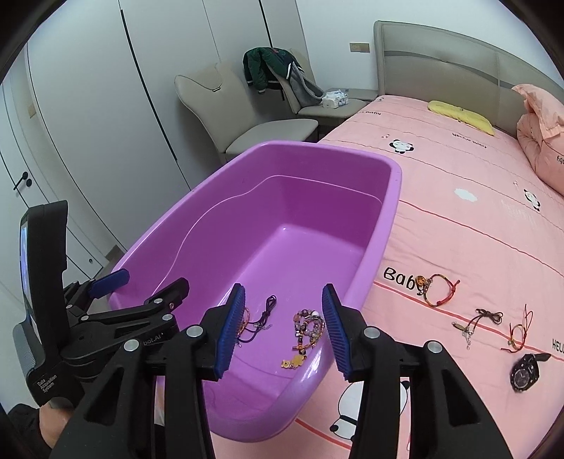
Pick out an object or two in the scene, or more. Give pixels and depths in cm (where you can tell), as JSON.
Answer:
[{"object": "red cord bracelet", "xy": [439, 291]}, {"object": "thin red bracelet", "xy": [520, 334]}, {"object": "beaded bracelet", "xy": [310, 323]}, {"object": "black watch", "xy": [525, 374]}, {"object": "pink bedspread", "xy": [458, 197], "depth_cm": 43.8}, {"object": "yellow charm", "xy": [294, 361], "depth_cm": 27.9}]

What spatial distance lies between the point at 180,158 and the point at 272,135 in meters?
0.519

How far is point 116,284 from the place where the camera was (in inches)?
7.22

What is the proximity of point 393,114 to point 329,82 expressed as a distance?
1069 millimetres

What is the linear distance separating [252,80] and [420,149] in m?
1.078

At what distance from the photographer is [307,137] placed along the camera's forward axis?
0.896 metres

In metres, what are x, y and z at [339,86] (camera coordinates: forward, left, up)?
(1.559, -0.509, 1.400)

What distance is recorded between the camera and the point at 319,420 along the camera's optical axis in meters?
0.211

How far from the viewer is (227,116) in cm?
95.5

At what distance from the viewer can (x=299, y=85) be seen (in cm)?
108.3

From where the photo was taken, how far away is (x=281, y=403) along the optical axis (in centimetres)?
10.2

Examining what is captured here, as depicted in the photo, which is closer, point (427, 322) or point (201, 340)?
point (201, 340)

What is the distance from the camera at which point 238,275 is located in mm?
394

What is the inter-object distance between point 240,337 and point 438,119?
1352 millimetres

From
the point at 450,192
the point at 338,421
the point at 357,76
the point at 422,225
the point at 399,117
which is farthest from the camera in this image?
the point at 357,76

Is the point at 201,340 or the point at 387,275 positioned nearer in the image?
the point at 201,340

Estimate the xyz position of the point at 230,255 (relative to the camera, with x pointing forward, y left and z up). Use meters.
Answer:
(0.370, 0.092, -0.025)

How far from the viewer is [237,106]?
39.06 inches
